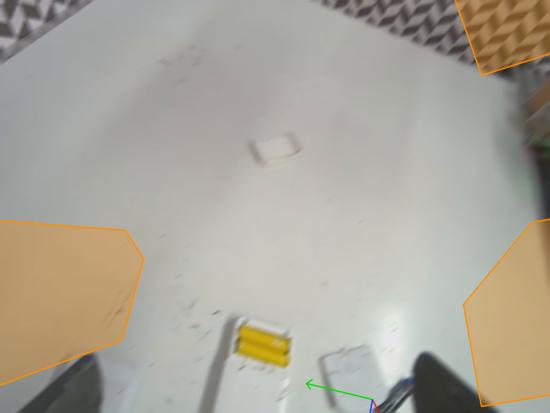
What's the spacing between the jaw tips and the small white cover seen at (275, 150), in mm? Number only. 308
